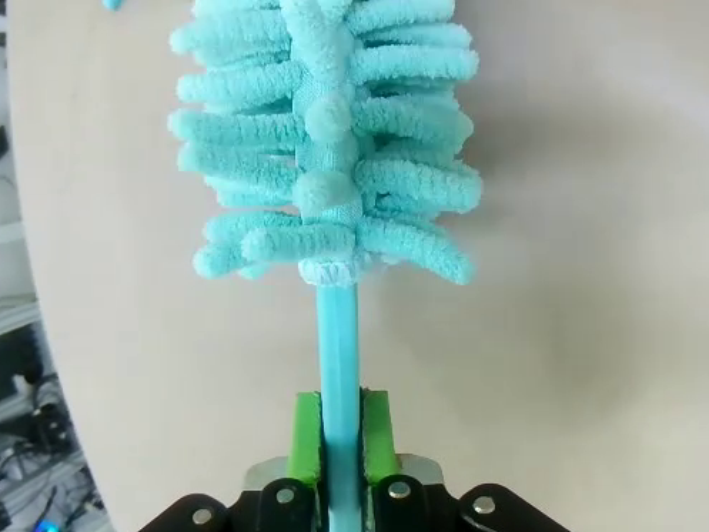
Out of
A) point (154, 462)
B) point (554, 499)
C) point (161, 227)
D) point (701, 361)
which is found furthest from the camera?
point (154, 462)

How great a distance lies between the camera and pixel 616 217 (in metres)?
0.161

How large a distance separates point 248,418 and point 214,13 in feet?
0.634

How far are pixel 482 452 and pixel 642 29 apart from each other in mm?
174

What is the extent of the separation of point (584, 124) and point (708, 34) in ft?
0.190

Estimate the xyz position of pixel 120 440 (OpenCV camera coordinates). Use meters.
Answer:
(-0.153, 0.111, 0.298)

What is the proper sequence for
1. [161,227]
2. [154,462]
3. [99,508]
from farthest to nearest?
[99,508] → [154,462] → [161,227]

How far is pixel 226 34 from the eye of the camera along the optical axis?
0.112 metres

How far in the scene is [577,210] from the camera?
166mm

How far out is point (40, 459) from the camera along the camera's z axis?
4.843 ft

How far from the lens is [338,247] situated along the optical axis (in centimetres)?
11.3

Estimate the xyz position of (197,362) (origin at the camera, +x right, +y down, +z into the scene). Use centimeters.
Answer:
(-8.1, 4.9, 25.2)

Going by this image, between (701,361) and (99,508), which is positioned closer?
(701,361)

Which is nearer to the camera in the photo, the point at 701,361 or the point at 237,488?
the point at 701,361

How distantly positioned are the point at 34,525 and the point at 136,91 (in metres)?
1.956

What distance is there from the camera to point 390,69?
114 millimetres

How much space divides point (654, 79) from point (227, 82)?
0.441ft

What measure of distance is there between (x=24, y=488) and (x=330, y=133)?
1.769m

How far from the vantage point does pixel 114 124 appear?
0.795 ft

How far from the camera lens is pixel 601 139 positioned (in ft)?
0.518

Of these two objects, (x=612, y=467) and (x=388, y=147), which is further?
(x=612, y=467)

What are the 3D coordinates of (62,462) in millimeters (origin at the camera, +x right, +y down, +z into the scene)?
(-1006, 655, 1476)

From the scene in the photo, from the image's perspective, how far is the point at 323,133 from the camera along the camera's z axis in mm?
109
